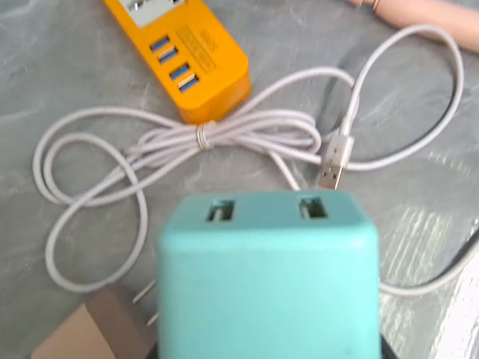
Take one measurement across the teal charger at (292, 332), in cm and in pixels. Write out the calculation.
Physical span ≈ 3.8 cm
Edges: (158, 337), (380, 330)
Apparent span = √((380 − 158)² + (337 − 330)²) = 222 px
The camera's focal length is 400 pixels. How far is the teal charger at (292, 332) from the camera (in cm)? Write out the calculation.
Distance = focal length × physical span / apparent span = 400 × 3.8 / 222 = 6.8 cm
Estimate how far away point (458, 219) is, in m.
0.232
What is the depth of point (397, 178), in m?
0.240
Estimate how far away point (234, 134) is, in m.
0.230
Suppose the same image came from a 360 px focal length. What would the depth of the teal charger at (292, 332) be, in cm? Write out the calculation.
Distance = focal length × physical span / apparent span = 360 × 3.8 / 222 = 6.2 cm
